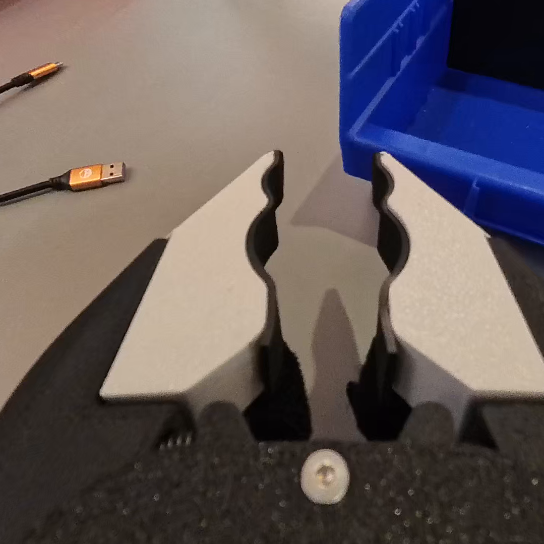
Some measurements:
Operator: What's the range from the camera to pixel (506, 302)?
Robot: 74 mm
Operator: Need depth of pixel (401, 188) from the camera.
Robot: 104 mm
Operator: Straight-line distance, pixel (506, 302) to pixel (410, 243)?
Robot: 23 mm
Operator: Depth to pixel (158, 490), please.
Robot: 57 mm
